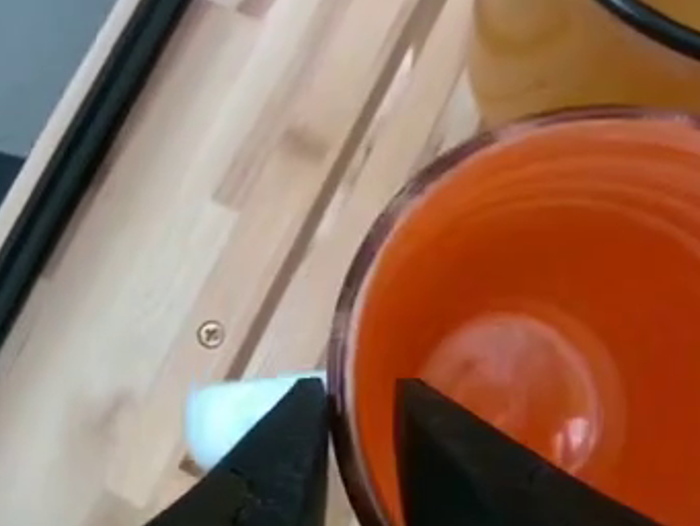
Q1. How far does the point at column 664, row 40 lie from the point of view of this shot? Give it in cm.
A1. Roughly 11.8 cm.

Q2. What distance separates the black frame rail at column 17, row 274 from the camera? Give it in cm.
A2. It's roughly 36.3 cm from the lens.

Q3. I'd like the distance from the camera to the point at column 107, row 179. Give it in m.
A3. It's roughly 0.387 m from the lens.

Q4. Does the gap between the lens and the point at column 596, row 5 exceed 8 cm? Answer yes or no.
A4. Yes.

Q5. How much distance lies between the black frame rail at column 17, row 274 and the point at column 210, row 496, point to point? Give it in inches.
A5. Straight line: 13.6 in.

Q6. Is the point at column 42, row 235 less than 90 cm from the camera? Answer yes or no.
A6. Yes.

